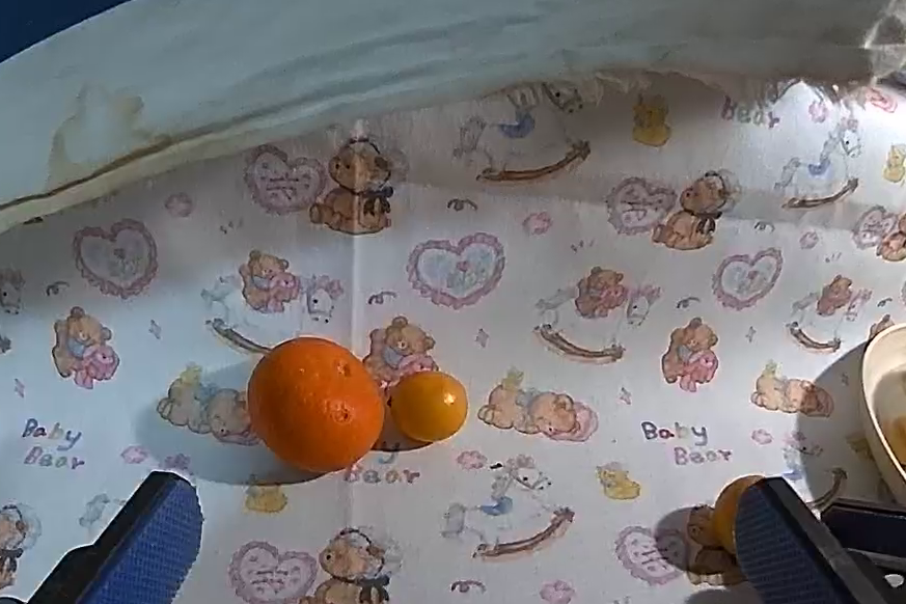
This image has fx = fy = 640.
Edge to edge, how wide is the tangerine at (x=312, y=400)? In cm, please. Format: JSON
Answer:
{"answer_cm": 4.8}
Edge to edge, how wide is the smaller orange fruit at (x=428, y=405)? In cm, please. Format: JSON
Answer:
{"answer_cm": 2.9}
